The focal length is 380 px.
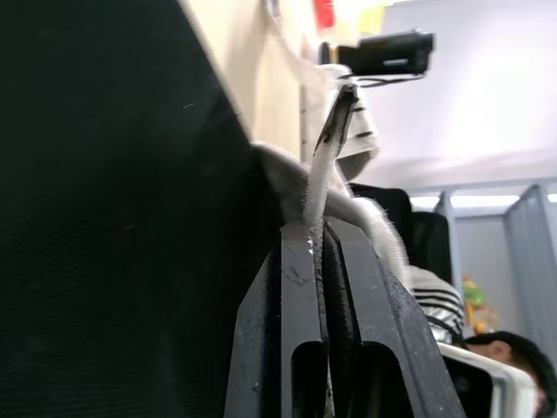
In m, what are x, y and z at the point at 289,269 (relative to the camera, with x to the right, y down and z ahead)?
(0.002, 0.011, 0.071)

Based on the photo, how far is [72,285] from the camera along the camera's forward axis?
75 mm

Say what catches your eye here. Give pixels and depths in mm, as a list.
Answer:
- short white strap (322, 176): 89 mm

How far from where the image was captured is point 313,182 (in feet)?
0.295

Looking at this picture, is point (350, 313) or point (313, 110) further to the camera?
point (313, 110)

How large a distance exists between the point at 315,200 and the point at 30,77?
63 mm

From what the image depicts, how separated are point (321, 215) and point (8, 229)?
6.2 centimetres

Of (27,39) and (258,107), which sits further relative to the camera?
(258,107)

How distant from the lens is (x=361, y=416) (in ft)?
0.208

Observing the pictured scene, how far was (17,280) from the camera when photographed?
0.221ft

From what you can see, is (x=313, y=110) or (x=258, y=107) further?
(x=313, y=110)

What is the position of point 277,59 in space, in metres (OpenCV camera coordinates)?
(-0.001, -0.117, 0.295)

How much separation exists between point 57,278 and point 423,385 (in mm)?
68

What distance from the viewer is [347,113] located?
86 millimetres

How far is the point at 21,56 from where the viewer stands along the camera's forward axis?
0.069 metres

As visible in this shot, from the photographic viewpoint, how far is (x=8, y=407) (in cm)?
6.6

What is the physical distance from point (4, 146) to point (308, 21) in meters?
0.446

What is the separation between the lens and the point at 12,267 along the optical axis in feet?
0.220
